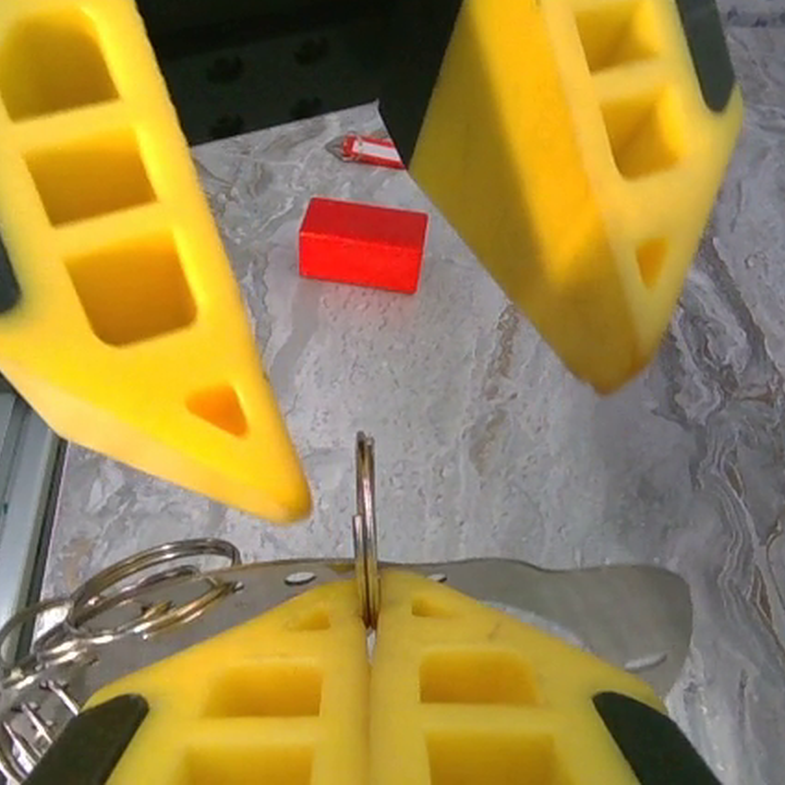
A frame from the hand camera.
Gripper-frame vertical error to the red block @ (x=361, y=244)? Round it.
Down 0.03 metres.
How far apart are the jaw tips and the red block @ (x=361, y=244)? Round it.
~0.26 metres.
